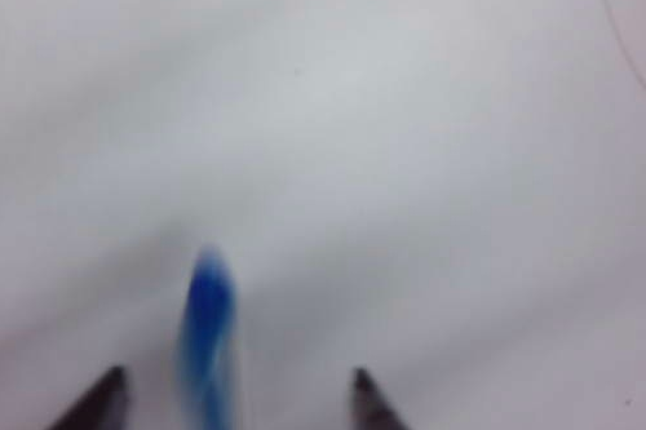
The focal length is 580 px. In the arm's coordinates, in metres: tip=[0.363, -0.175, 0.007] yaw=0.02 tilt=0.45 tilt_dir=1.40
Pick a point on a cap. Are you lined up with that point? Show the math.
Cap: pixel (209, 340)
Going straight down, the gripper lands at: (238, 288)
Offset right in the image ≈ -0.007 m
Offset up in the image ≈ -0.014 m
Image right, in the arm's axes = (cos(yaw), sin(yaw)) = (cos(0.02), sin(0.02)) = (1.000, 0.020)
Image up, in the arm's axes = (-sin(yaw), cos(yaw)) = (-0.020, 1.000)
Move = offset right × image right + offset up × image up = -0.007 × (1.000, 0.020) + (-0.014) × (-0.020, 1.000) = (-0.007, -0.014) m
New position = tip + move = (0.363, -0.175) + (-0.007, -0.014) = (0.356, -0.189) m
Distance to move = √((-0.007)² + (-0.014)²) = 0.016 m
Lined up (within 0.02 m)? 0.016 < 0.02, so yes
